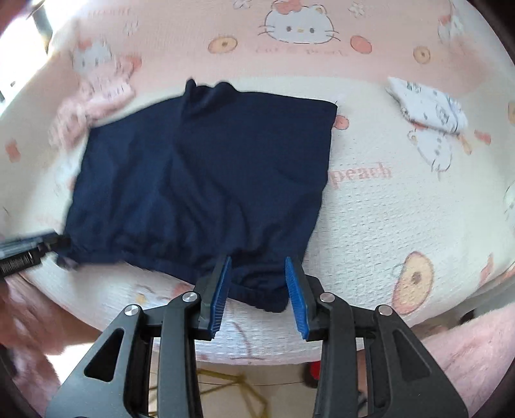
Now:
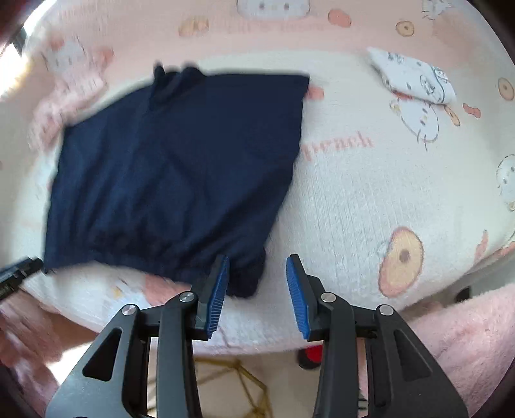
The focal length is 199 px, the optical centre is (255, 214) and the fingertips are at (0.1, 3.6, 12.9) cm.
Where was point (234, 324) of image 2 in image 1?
[261, 336]
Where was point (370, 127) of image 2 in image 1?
[390, 157]
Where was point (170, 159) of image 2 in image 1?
[203, 172]
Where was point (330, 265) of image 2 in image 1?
[352, 285]
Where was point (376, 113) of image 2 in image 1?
[395, 143]
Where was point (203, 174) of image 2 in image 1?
[235, 190]
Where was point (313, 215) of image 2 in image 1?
[338, 240]
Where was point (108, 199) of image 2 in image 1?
[138, 203]
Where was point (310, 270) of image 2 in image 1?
[333, 289]
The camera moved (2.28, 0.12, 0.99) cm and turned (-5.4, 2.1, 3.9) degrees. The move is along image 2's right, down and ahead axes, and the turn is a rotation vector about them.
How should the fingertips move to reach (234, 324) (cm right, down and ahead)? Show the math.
In image 1: (261, 336)
Lens distortion: too large to triangulate
Depth ≈ 13.6 cm
Right of the camera ≈ -1.6 cm
Down from the camera ≈ 8.5 cm
Offset = (right, down, depth) − fingertips = (-1.6, 8.5, 13.6) − (0.1, 3.6, 12.9) = (-1.7, 4.9, 0.7) cm
Between the fingers? no
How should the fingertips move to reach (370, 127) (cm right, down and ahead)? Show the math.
In image 1: (390, 157)
Lens distortion: too large to triangulate
Depth ≈ 19.6 cm
Right of the camera ≈ 14.1 cm
Down from the camera ≈ -10.8 cm
Offset = (right, down, depth) − fingertips = (14.1, -10.8, 19.6) − (0.1, 3.6, 12.9) = (14.0, -14.4, 6.7) cm
Between the fingers? no
